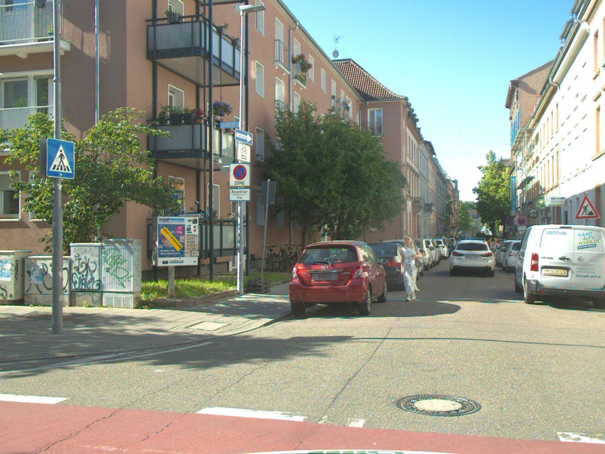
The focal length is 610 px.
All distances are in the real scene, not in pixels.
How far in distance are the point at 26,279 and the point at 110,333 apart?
456cm

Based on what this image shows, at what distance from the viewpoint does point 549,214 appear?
1755 inches

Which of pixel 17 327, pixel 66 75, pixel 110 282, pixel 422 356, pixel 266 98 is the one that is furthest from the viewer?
pixel 266 98

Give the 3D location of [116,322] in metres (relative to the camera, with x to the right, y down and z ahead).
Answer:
(-3.39, 1.67, 11.28)

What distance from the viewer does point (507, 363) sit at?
742 cm

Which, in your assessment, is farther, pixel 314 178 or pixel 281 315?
pixel 314 178

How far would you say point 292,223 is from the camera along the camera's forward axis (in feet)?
106

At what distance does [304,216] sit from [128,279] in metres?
16.4

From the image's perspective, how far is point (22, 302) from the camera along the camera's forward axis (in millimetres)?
14037

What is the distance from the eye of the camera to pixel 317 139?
2682 centimetres

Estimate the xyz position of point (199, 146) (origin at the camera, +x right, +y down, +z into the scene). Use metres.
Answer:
(-2.98, -2.23, 17.78)

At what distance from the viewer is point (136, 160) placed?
15090 mm

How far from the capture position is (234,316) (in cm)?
1241

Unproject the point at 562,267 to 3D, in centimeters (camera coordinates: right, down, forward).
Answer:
(602, 90, 1391)

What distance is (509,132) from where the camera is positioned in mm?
65454

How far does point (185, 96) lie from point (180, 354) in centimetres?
1346

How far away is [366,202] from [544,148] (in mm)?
28231

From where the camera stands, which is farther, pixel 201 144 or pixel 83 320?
pixel 201 144

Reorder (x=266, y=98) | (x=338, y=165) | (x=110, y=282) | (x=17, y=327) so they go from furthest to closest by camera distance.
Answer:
1. (x=266, y=98)
2. (x=338, y=165)
3. (x=110, y=282)
4. (x=17, y=327)

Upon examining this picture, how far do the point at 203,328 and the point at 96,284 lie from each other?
138 inches

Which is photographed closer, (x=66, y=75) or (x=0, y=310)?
(x=0, y=310)

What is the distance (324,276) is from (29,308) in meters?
6.42

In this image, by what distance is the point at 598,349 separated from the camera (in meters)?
8.65
